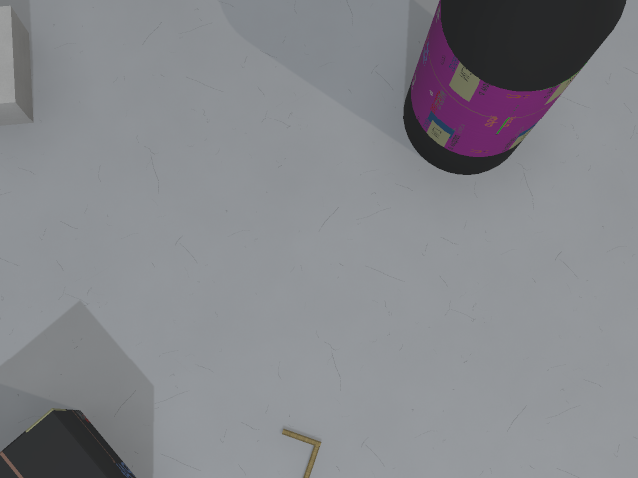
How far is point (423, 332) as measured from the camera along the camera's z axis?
0.570 metres

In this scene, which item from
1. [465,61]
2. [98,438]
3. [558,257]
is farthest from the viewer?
[558,257]

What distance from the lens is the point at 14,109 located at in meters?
0.560

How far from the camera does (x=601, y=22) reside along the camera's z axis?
1.306 feet

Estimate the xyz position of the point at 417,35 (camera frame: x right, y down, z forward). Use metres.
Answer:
(0.062, -0.128, 0.606)

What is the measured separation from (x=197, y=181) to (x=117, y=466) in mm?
173

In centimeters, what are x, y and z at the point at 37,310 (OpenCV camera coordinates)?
(-16.5, 4.2, 56.6)

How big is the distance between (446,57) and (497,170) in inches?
5.91

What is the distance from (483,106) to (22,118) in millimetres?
279

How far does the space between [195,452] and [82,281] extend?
12.1cm

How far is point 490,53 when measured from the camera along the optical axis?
1.358 ft

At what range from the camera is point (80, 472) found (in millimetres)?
482

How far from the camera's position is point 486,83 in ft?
1.451

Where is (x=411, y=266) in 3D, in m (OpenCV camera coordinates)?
(0.055, 0.016, 0.577)

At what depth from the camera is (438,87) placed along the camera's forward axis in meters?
0.488

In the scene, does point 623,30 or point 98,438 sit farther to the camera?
point 623,30

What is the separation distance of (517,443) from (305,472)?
0.124 meters

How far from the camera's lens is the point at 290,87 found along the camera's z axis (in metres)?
0.597

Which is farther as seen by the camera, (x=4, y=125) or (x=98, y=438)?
(x=4, y=125)

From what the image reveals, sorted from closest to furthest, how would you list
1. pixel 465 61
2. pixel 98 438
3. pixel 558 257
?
pixel 465 61, pixel 98 438, pixel 558 257

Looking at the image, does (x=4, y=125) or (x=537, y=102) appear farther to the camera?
(x=4, y=125)

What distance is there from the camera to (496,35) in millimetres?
402
